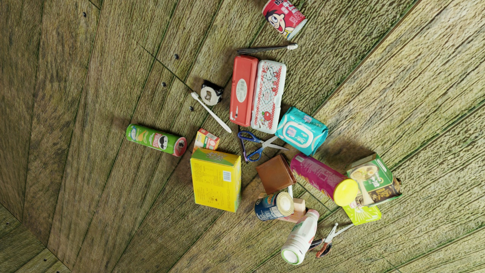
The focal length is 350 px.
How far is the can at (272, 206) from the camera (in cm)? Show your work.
Edges: (254, 211), (293, 201)
True size across the view ≈ 12.5 cm
Apparent size = √((293 − 254)² + (211 − 201)²) = 40 px
Depth = focal length × true size / apparent size = 350 × 12.5 / 40 = 109.4 cm
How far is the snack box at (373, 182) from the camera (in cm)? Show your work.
Edges: (365, 157), (383, 202)
True size across the view ≈ 12.5 cm
Apparent size = √((383 − 365)² + (202 − 157)²) = 48 px
Depth = focal length × true size / apparent size = 350 × 12.5 / 48 = 91.1 cm
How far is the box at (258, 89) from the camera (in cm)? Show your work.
Edges: (264, 59), (253, 128)
True size across the view ≈ 19.4 cm
Apparent size = √((264 − 253)² + (128 − 59)²) = 70 px
Depth = focal length × true size / apparent size = 350 × 19.4 / 70 = 97.0 cm
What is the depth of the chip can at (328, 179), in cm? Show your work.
Edges: (290, 162), (355, 198)
True size across the view ≈ 19.7 cm
Apparent size = √((355 − 290)² + (198 − 162)²) = 74 px
Depth = focal length × true size / apparent size = 350 × 19.7 / 74 = 93.2 cm
